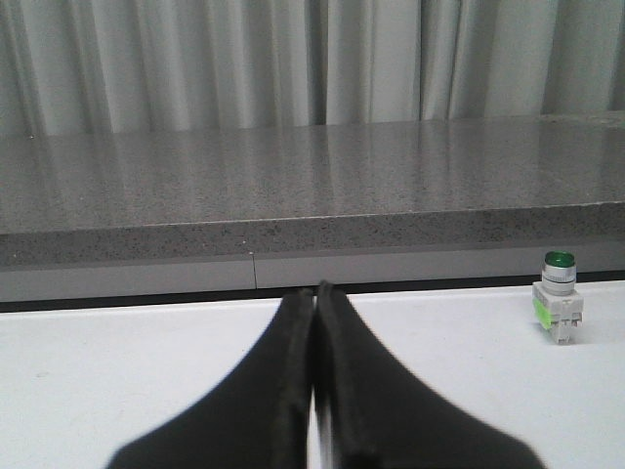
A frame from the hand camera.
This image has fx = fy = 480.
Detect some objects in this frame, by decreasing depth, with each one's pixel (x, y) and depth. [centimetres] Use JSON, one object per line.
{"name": "gray curtain", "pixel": [67, 66], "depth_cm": 108.4}
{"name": "clear bottle green cap", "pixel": [558, 259], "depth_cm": 42.6}

